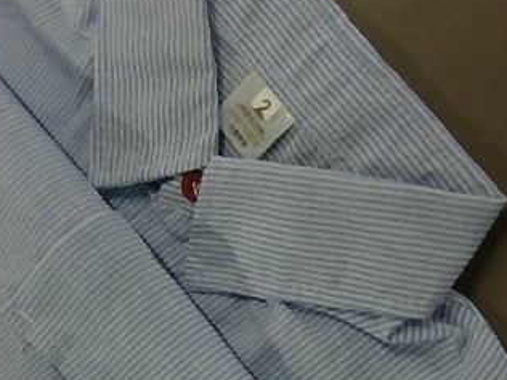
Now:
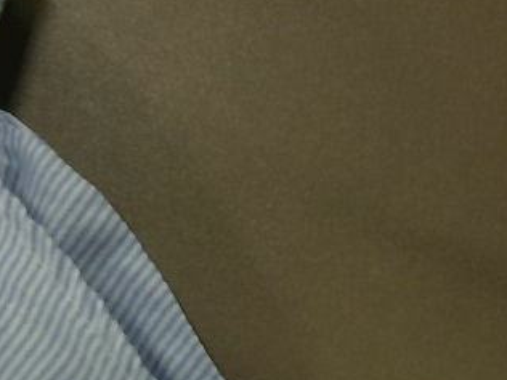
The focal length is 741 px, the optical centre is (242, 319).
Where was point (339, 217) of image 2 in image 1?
out of view
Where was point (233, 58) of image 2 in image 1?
out of view
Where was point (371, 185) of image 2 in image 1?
out of view
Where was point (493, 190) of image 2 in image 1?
out of view
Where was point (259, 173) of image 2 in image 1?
out of view
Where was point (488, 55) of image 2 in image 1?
out of view
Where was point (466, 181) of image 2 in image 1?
out of view
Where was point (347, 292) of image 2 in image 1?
out of view
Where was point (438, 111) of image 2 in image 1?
out of view
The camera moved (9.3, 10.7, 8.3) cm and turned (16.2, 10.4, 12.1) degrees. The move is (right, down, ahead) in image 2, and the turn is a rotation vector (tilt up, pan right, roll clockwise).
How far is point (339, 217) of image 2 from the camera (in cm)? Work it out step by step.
Match in image 1: out of view, so can't triangulate
Depth ≈ 16.0 cm
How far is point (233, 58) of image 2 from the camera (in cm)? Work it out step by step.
Match in image 1: out of view, so can't triangulate
Depth ≈ 16.9 cm
